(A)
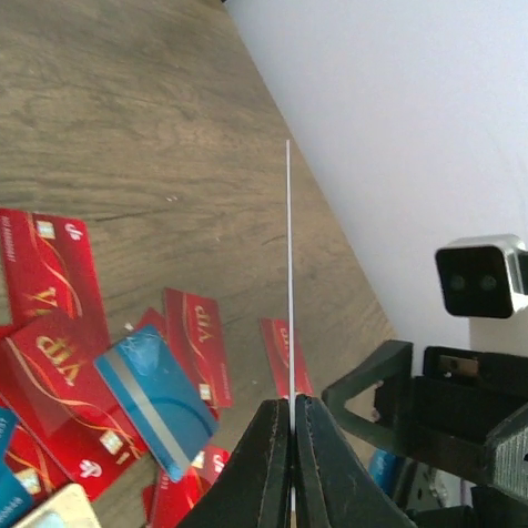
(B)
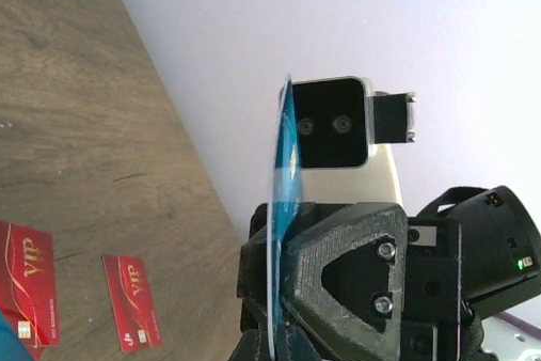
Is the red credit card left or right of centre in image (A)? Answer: left
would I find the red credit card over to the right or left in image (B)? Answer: left
